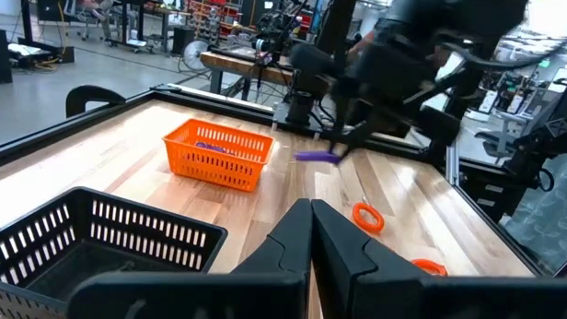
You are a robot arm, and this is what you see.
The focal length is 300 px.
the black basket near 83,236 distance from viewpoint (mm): 293
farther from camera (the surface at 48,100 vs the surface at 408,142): surface at 48,100
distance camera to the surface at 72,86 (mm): 3173
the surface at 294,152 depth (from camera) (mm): 639
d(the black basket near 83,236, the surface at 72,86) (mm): 3632
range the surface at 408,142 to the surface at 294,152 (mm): 373
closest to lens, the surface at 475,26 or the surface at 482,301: surface at 482,301
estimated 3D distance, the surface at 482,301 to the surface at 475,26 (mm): 260
